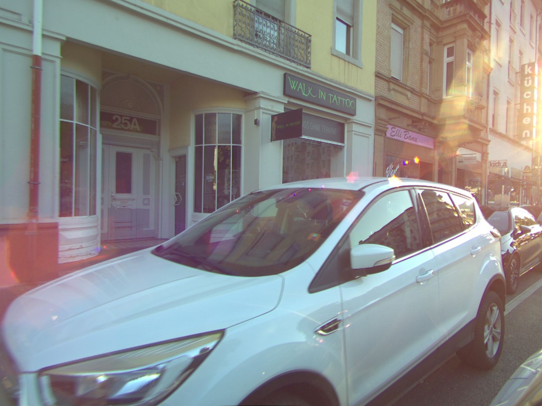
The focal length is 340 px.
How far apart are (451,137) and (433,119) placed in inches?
69.6

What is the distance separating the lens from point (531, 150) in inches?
1001

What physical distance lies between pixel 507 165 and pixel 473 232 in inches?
886

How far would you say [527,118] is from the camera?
21.9 m

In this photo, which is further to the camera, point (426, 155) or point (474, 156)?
point (474, 156)

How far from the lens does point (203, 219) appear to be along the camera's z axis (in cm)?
292

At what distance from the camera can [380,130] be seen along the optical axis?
1110 cm

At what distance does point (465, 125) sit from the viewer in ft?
43.7

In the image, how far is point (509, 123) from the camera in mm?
22156

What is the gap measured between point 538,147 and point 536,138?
2.66 ft

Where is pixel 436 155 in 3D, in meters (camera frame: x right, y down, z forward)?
(6.73, -1.87, 13.92)

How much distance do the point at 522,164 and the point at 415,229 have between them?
26.0m

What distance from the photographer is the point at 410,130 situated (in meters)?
12.5

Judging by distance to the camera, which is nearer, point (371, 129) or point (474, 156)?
point (371, 129)

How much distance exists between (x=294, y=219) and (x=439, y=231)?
1377 mm

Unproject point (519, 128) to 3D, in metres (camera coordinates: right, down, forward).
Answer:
(16.66, -4.85, 23.03)

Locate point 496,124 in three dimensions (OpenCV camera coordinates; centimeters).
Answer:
(1339, -452, 2036)

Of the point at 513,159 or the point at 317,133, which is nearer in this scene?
the point at 317,133

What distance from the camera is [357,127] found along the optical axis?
33.7 ft

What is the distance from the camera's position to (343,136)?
10.3 m

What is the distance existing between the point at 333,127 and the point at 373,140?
1593mm

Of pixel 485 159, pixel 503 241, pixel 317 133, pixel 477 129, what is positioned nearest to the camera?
pixel 503 241

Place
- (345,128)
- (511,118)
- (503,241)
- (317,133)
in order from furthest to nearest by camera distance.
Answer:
(511,118), (345,128), (317,133), (503,241)
